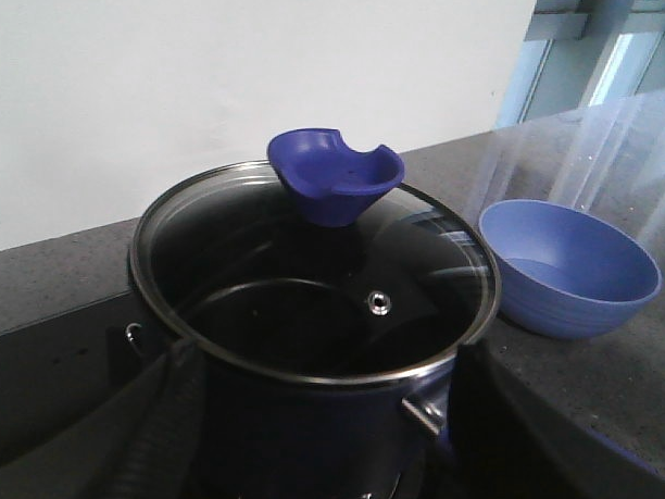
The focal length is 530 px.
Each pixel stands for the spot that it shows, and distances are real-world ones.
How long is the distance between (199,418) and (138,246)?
0.484 ft

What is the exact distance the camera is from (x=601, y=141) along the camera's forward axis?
863 mm

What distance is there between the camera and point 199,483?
0.960 feet

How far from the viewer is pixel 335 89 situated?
58.2cm

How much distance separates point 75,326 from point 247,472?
8.52 inches

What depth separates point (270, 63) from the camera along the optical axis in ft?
1.67

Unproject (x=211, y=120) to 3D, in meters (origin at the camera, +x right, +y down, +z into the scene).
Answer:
(-0.114, -0.121, 0.498)

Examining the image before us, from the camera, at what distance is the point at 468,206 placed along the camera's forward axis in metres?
0.62

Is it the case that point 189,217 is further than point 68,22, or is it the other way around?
point 68,22

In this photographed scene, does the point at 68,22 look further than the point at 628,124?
No

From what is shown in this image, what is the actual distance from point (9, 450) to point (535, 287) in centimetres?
35.3

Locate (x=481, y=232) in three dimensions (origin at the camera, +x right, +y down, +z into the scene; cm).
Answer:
(12.6, -1.5, 45.3)

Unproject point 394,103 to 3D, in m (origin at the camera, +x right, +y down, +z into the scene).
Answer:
(0.078, -0.182, 0.662)

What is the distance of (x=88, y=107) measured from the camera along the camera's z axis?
1.370 feet

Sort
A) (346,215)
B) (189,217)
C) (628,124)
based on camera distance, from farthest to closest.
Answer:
(628,124) → (189,217) → (346,215)

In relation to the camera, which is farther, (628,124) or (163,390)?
(628,124)

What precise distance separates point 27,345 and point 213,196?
0.587 feet

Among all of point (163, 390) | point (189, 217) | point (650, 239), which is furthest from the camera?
point (650, 239)

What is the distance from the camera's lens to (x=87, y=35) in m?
0.39

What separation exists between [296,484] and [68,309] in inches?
10.00

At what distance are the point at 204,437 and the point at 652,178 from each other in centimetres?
77.6

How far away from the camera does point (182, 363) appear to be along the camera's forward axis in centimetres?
9.8

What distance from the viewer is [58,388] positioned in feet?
1.11
